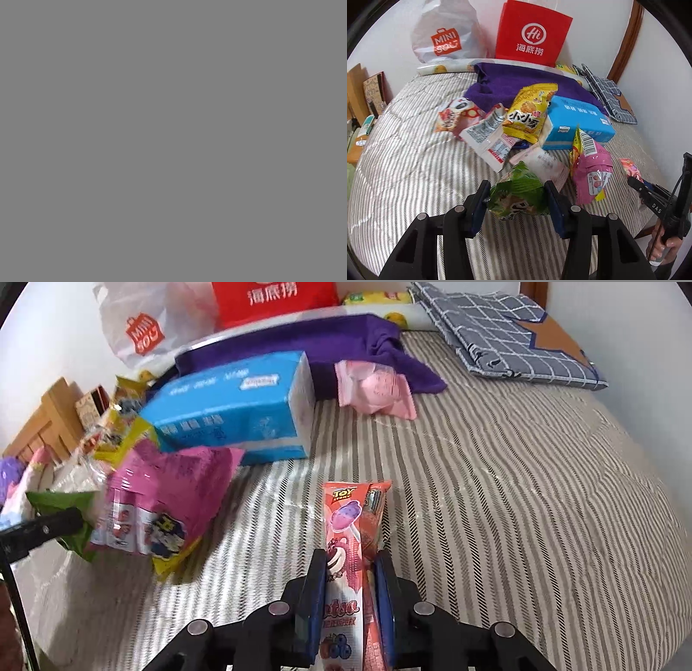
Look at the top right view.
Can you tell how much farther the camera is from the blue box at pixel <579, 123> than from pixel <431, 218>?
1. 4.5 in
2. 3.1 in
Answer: 1
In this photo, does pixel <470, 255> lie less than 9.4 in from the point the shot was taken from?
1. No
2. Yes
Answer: 2
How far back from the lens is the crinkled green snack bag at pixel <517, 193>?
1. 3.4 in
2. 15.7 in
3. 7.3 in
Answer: 1
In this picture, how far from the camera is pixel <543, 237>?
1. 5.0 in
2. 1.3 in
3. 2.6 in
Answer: 1
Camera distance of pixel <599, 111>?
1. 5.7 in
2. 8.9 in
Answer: 2
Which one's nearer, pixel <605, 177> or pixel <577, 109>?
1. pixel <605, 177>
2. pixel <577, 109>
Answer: 1
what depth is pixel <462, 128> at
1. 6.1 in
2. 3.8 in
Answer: 1
